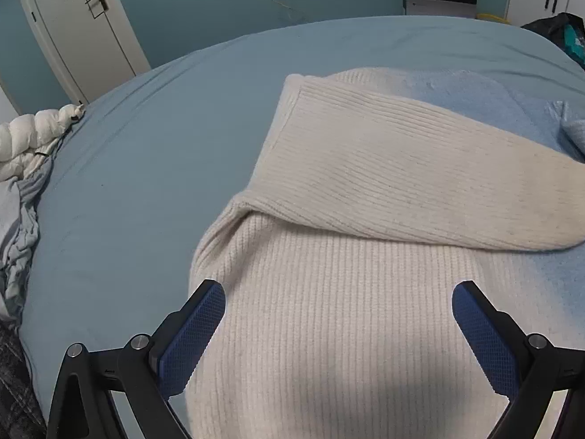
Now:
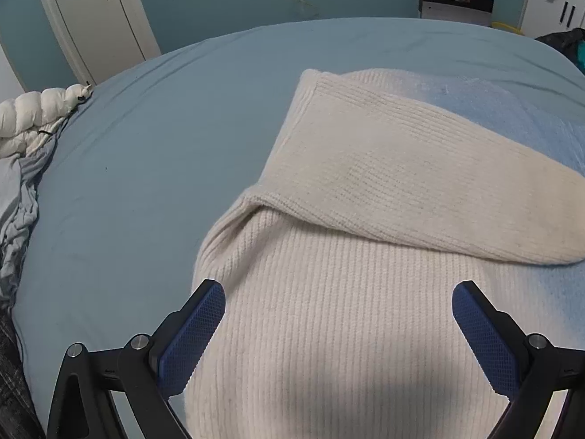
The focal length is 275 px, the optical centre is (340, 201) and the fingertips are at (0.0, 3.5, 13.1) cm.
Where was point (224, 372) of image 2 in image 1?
[223, 374]
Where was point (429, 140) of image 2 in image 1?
[417, 135]
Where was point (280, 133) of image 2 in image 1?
[267, 138]
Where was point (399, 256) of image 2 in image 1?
[389, 252]
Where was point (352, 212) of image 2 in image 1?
[339, 211]
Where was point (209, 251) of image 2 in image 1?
[202, 258]
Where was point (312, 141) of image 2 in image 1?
[298, 144]
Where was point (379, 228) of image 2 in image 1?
[367, 225]
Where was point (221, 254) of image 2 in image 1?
[214, 260]
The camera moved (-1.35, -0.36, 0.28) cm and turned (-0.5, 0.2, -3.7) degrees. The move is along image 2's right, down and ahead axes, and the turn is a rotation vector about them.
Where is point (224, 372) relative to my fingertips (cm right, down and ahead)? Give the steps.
Match in image 1: (223, 374)
Lens distortion: too large to triangulate
Estimated depth ≈ 19.6 cm
Right of the camera ≈ -10.4 cm
Down from the camera ≈ 15.3 cm
From the fingertips = (right, down, depth) − fingertips = (-10.4, 15.3, 19.6) − (0.0, 3.5, 13.1) = (-10.4, 11.8, 6.5) cm
Between the fingers? no
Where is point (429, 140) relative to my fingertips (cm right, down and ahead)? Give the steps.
Match in image 1: (417, 135)
Lens distortion: small
With the camera's turn undone = (417, 135) rotated by (0.5, -0.2, 3.7) degrees = (420, 138)
Shift in x = 420 − 429 = -9 px, too small to triangulate
Estimated depth ≈ 33.7 cm
Right of the camera ≈ 11.5 cm
Down from the camera ≈ -7.9 cm
From the fingertips = (right, down, depth) − fingertips = (11.5, -7.9, 33.7) − (0.0, 3.5, 13.1) = (11.5, -11.4, 20.6) cm
Between the fingers? no
